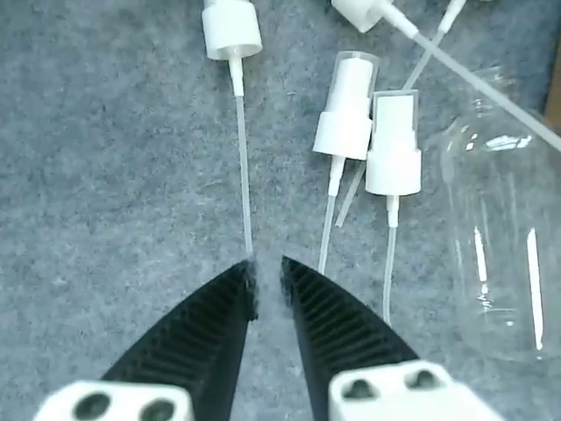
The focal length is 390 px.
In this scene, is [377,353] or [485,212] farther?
[485,212]

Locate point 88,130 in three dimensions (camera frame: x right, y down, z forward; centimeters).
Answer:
(-9.2, -3.8, 19.2)

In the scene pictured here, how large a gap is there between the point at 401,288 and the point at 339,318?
10.2cm

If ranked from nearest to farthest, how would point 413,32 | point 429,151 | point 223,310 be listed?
point 223,310
point 413,32
point 429,151

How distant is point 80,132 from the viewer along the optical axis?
7.60 inches

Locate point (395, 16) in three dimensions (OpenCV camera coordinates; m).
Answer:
(0.045, -0.073, 0.152)

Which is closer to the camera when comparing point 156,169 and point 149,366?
point 149,366

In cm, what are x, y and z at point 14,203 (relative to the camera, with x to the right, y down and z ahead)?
(-13.7, -0.2, 20.5)

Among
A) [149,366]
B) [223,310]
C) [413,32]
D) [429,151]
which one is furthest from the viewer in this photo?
[429,151]

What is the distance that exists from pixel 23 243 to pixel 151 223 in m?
0.072

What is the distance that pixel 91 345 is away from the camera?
0.219m

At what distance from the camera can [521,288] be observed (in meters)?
0.186

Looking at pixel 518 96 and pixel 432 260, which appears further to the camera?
pixel 432 260

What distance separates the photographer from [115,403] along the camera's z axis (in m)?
0.072

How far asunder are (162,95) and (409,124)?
111 millimetres

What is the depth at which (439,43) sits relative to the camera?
163mm

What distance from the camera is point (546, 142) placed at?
172 millimetres

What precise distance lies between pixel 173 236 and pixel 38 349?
0.352ft

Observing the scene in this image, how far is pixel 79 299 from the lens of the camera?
21.3 centimetres

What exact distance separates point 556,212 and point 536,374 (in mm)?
82

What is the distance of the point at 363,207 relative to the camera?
0.607 feet

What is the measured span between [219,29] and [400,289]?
5.59 inches

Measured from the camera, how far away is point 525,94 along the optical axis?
0.163 meters
